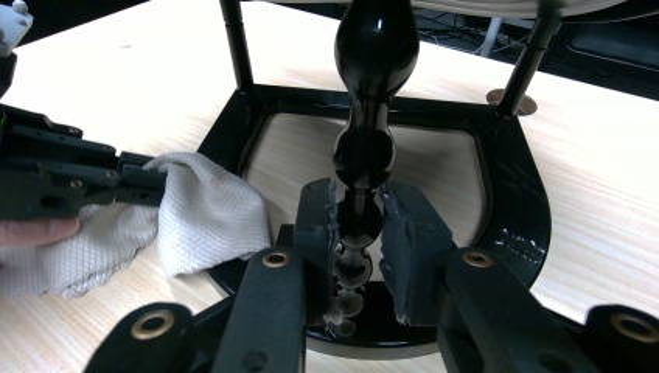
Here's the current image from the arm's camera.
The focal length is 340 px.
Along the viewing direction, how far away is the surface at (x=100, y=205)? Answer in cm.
19.1 cm
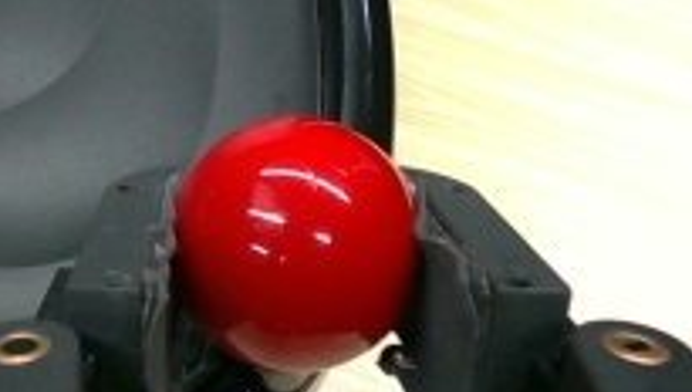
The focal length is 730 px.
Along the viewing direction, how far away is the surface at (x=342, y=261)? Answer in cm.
8.9 cm
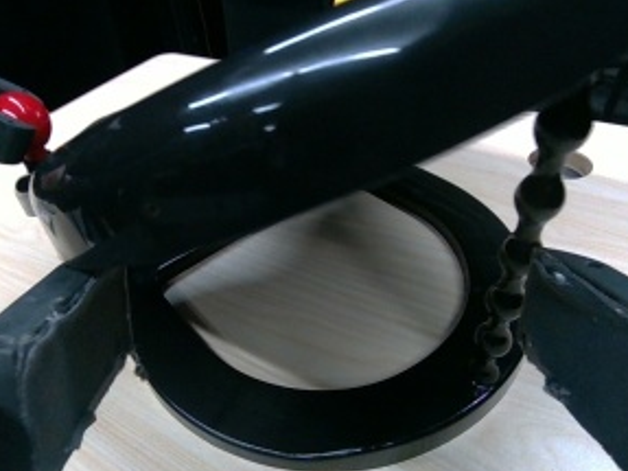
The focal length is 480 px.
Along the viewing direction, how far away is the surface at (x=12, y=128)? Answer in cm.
21.5 cm
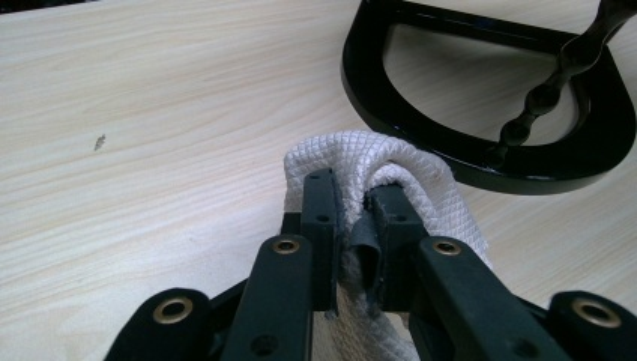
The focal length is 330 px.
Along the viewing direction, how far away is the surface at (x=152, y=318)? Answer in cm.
5.7 cm
